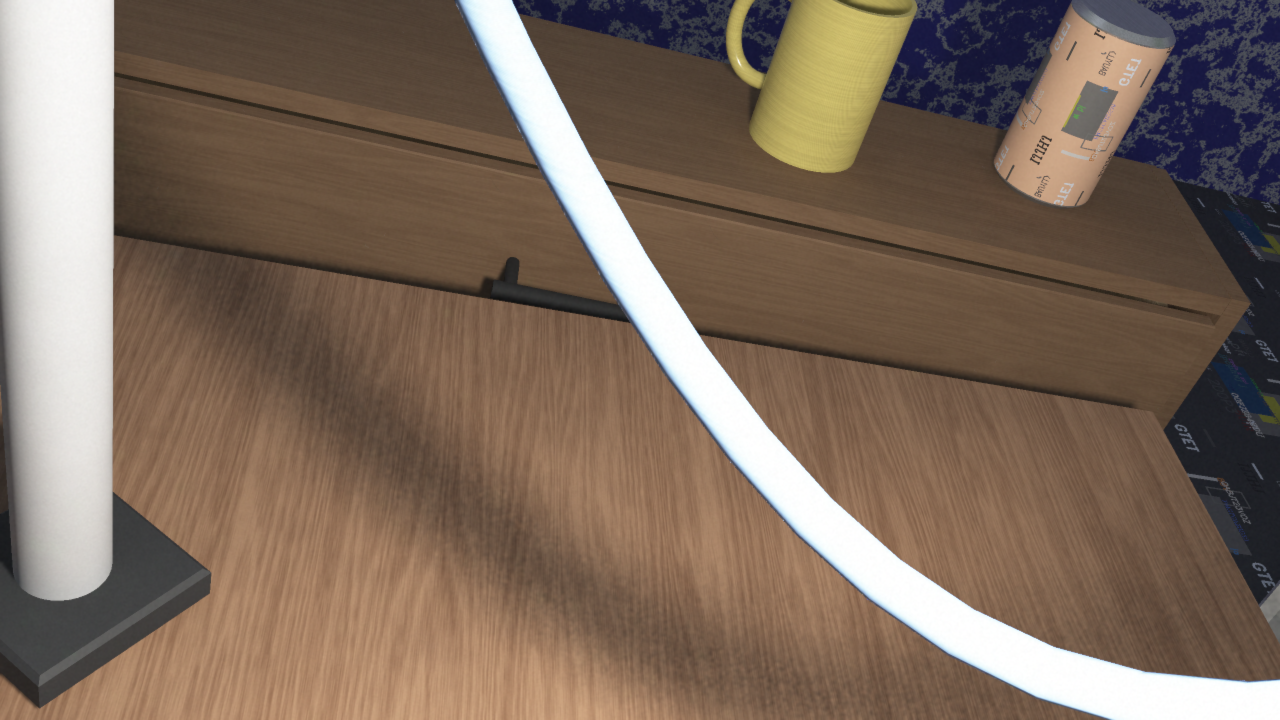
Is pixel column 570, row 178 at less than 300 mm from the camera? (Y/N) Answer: Y
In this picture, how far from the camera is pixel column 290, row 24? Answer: 755 mm
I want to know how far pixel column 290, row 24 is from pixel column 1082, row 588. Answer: 534 mm
